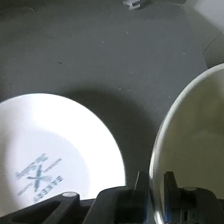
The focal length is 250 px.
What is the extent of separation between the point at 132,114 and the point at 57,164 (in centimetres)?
11.3

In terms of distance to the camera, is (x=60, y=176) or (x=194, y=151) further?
(x=60, y=176)

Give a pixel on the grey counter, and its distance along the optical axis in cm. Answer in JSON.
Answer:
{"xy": [61, 45], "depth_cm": 32.1}

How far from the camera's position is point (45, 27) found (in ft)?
1.068

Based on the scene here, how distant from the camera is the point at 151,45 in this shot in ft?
1.158

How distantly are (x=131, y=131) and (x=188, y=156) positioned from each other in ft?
0.405

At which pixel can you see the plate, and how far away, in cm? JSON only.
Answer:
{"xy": [38, 156], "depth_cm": 25.6}

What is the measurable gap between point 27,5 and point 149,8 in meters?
0.198

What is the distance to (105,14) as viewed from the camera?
0.356 meters

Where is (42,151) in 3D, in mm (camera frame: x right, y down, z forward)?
(-77, 42, 259)

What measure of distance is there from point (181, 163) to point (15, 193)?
0.576ft

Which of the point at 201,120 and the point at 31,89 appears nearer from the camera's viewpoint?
the point at 201,120

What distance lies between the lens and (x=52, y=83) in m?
0.299

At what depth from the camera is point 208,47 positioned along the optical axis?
23.46 inches

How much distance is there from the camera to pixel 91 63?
1.051 feet

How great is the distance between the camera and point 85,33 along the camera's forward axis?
1.101 ft

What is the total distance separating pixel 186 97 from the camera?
14.8 cm

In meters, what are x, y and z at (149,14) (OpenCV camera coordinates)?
(0.057, -0.160, 0.375)

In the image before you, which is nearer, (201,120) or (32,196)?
(201,120)
